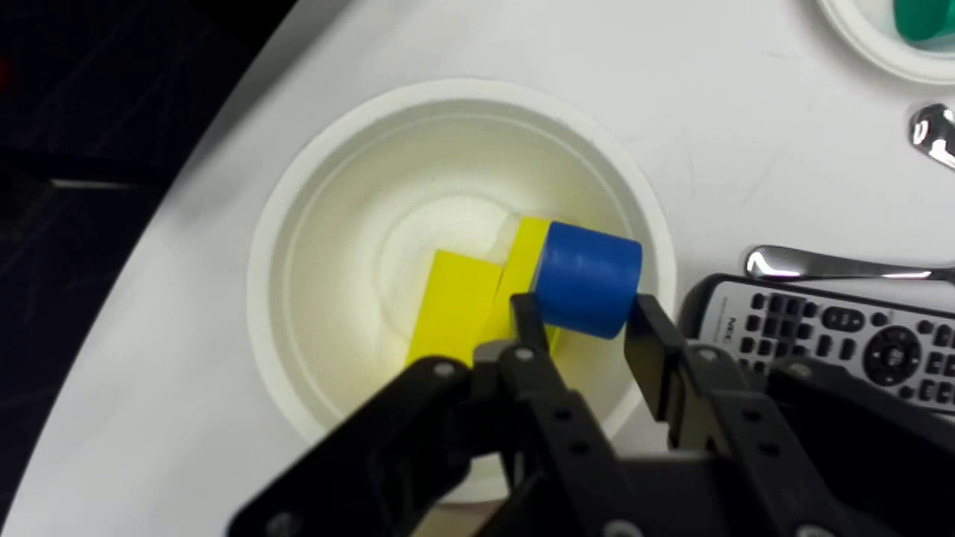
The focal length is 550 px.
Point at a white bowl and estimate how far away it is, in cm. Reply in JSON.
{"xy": [459, 155], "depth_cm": 23.1}
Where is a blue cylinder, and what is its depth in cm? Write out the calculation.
Location: (588, 265)
Edge pixels: (537, 269), (635, 293)
Apparent span = sqrt((635 - 537)^2 + (293 - 269)^2) = 101 px
Actual span ≈ 3.0 cm
Depth = focal length * actual span / apparent span = 550 * 3.0 / 101 = 16.3 cm
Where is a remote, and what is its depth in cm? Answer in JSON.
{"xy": [764, 319], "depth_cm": 24.8}
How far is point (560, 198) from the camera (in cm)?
22.8
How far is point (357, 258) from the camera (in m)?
0.23
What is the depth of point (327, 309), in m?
0.23
